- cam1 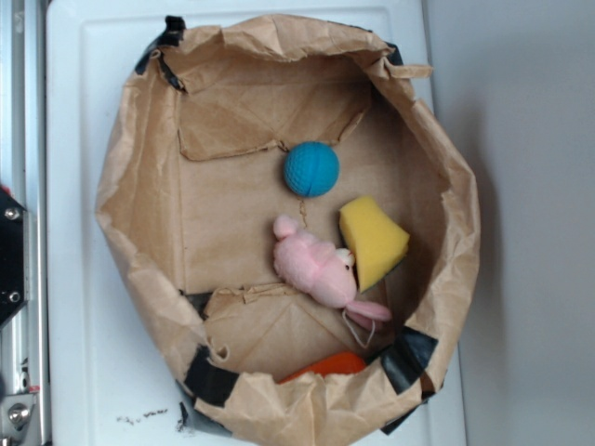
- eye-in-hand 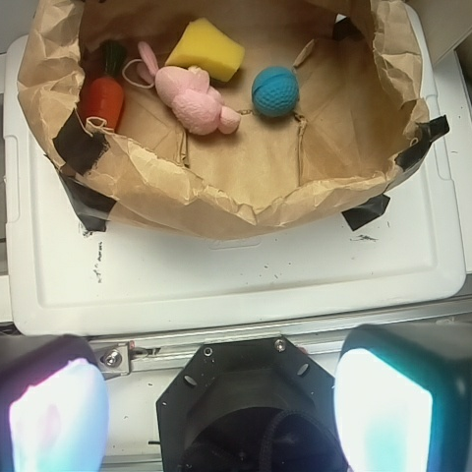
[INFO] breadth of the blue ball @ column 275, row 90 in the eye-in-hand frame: 38 millimetres
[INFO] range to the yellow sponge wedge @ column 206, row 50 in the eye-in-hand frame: 259 millimetres
